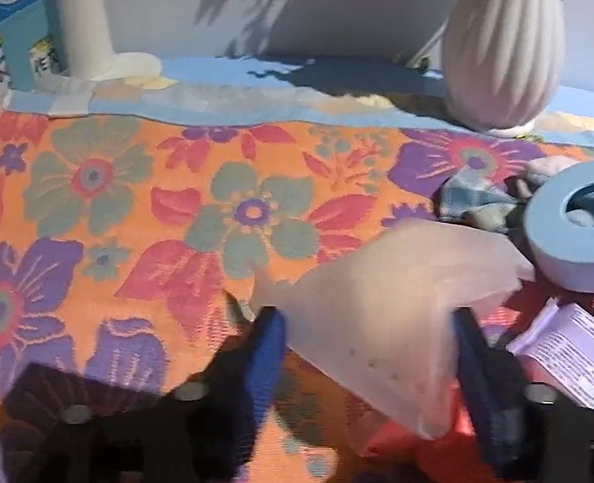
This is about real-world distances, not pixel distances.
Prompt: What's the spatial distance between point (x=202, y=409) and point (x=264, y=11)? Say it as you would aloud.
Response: thirty-six centimetres

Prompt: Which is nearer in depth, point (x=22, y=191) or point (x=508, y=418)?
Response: point (x=508, y=418)

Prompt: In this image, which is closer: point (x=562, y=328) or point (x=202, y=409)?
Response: point (x=202, y=409)

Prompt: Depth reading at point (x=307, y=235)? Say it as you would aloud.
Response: nineteen centimetres

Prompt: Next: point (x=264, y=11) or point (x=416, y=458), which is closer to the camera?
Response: point (x=416, y=458)

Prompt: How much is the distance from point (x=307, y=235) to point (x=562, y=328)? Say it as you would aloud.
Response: twelve centimetres

